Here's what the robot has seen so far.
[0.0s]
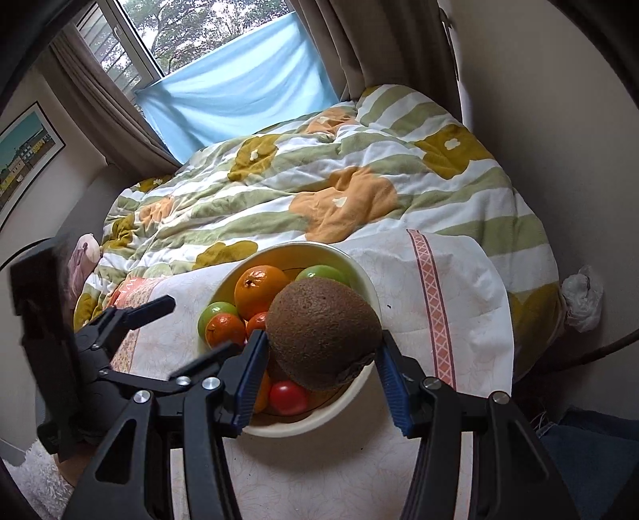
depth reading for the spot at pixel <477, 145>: 498 mm
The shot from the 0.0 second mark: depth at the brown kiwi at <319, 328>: 99 mm
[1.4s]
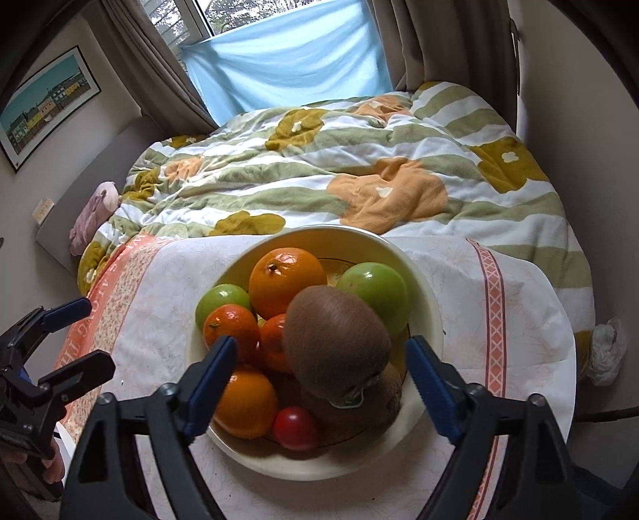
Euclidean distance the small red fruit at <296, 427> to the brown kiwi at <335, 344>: 77 mm
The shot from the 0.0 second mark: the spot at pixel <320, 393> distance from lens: 197 mm
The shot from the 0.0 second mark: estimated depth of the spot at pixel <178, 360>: 279 mm
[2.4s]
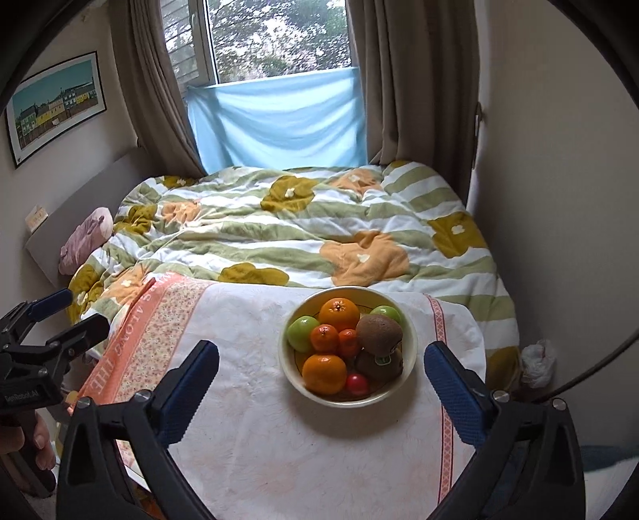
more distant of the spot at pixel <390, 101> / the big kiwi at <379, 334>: The spot at pixel <390, 101>
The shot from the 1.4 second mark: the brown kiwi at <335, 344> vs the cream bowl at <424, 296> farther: The cream bowl
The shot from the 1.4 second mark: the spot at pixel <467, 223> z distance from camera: 404 mm
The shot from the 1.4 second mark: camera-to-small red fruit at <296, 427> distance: 129 mm
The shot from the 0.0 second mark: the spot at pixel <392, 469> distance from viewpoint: 147 mm
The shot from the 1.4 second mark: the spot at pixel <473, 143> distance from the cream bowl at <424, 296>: 687 mm
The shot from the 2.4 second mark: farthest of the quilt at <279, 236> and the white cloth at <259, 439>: The quilt
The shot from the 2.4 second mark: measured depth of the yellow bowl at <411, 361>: 299 mm
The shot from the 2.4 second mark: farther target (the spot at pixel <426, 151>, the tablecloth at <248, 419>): The spot at pixel <426, 151>
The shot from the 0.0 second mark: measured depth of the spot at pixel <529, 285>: 318 mm
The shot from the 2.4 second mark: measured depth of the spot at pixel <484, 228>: 1044 mm
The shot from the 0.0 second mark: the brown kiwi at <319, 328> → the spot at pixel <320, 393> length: 129 mm
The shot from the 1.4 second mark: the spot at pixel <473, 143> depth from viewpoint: 548 mm
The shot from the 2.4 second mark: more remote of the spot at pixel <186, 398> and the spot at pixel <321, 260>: The spot at pixel <321, 260>
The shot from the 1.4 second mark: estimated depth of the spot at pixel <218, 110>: 1245 mm
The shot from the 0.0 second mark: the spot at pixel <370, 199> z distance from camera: 551 mm
